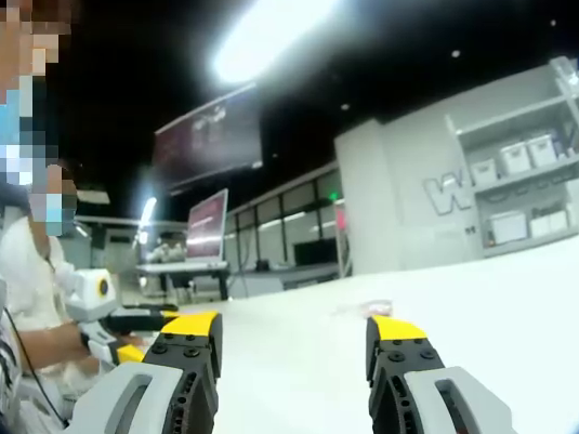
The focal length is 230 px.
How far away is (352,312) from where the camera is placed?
1.484ft

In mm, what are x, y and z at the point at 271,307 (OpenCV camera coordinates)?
(-50, 248, 589)

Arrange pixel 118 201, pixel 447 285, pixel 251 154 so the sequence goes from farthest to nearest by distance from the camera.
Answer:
pixel 118 201 → pixel 251 154 → pixel 447 285

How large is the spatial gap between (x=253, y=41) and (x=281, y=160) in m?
2.597

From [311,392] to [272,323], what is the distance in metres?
0.276

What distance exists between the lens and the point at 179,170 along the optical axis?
838 millimetres

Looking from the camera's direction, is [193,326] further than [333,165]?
No

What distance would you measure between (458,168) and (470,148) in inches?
11.97

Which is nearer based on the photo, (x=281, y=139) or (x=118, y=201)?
(x=281, y=139)

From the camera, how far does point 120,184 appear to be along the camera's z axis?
3.796m

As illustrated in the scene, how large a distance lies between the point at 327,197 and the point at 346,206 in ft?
3.468

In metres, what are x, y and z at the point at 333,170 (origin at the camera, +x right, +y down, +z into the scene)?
(0.791, -0.825, 3.965)

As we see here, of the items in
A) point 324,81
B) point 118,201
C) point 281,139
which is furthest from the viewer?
point 118,201

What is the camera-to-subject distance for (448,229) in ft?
3.779

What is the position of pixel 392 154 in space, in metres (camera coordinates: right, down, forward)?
(1.385, -0.838, 2.782)

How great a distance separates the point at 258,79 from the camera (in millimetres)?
2240

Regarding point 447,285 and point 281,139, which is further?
point 281,139

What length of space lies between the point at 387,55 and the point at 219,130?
223.0 cm

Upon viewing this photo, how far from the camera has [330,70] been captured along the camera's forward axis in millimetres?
2157

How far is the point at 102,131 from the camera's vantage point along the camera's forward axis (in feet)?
7.501

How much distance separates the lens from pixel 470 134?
1.584 m

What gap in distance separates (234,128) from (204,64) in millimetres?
1765

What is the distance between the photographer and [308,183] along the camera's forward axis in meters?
4.327
